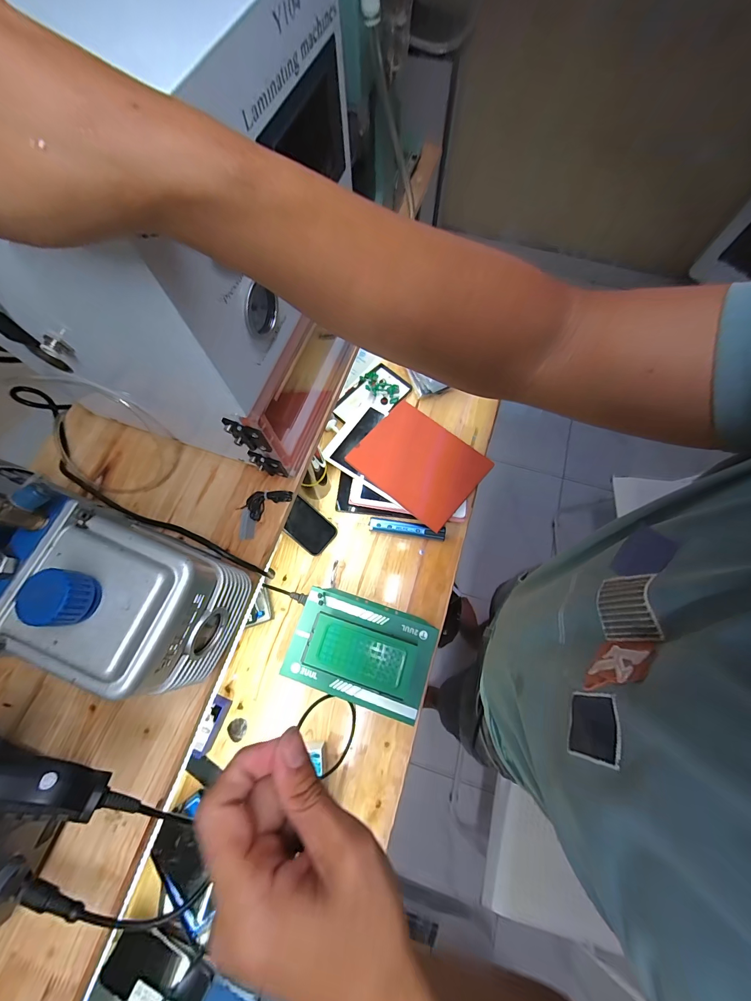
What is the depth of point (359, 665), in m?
0.538
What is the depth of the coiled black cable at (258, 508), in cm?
44.7
